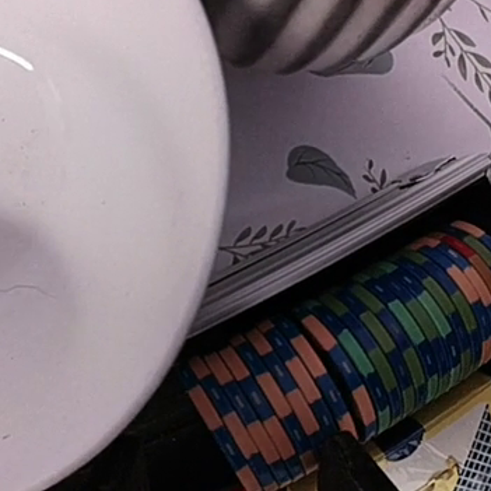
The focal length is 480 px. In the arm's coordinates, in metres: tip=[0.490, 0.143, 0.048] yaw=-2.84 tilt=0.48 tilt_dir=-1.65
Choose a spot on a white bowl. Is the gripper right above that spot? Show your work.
White bowl: pixel (2, 115)
Spot straight below the gripper: (232, 456)
Gap right in the picture: about -0.049 m
Gap up in the picture: about 0.077 m
Picture right, in the arm's axes = (cos(yaw), sin(yaw)) = (cos(-2.84), sin(-2.84)) = (-0.955, -0.297)
Picture up, in the arm's axes = (-sin(yaw), cos(yaw)) = (0.297, -0.955)
Move = gap right * picture right + gap up * picture up = -0.049 * (-0.955, -0.297) + 0.077 * (0.297, -0.955) = (0.070, -0.059) m
Target = tip + move = (0.490, 0.143) + (0.070, -0.059) = (0.560, 0.084) m
Length of the move = sqrt(0.070^2 + (-0.059)^2) = 0.092 m
Lined up (within 0.02 m)? 0.092 >= 0.02, so no
